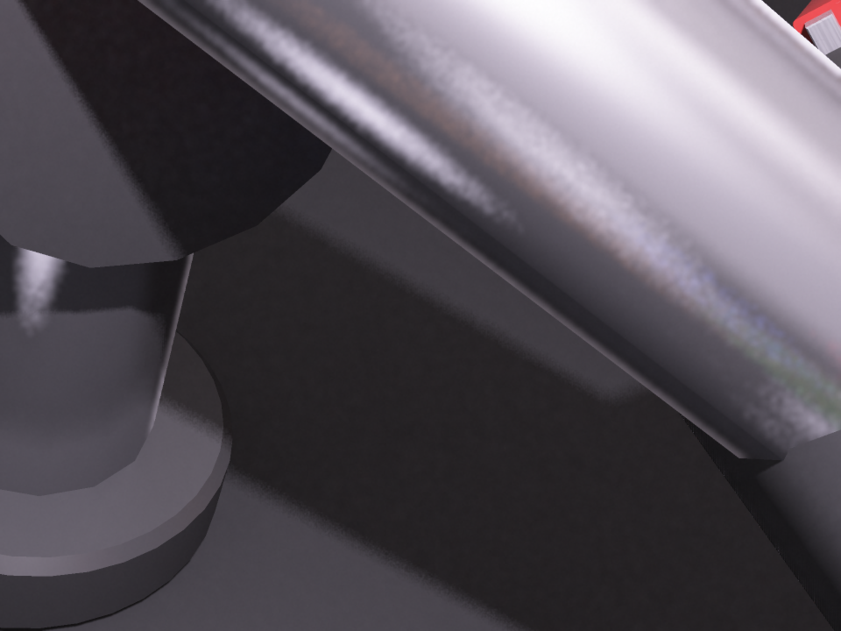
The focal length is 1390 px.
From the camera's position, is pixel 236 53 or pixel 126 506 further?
pixel 126 506

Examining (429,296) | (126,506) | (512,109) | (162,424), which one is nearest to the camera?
(512,109)

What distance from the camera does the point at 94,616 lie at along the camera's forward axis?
17.30 inches

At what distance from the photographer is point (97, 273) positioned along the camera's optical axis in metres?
0.374

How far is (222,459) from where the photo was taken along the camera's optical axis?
0.464 m

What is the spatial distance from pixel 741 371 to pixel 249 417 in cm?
28.5

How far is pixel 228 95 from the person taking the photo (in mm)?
328

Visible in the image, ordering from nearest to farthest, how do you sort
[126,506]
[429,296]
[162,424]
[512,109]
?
[512,109]
[126,506]
[162,424]
[429,296]

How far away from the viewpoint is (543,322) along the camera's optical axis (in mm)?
620

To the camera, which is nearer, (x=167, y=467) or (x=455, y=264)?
(x=167, y=467)

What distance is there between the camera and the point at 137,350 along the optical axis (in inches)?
16.02

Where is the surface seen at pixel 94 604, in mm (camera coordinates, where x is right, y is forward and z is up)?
(-102, 434, -90)

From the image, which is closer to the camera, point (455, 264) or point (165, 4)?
point (165, 4)

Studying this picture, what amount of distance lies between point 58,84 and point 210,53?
5.0 centimetres

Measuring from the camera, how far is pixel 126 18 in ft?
0.987

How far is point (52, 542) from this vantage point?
1.375ft

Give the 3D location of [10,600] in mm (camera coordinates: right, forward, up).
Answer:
(-124, 420, -86)

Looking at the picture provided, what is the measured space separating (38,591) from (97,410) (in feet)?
0.191

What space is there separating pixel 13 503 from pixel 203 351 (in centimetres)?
13.4

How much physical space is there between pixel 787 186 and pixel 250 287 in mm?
350

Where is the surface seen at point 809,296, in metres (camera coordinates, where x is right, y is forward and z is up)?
(0.074, 0.265, 0.004)

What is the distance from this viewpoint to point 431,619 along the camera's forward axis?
48.3cm

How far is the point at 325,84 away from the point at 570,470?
1.065 ft
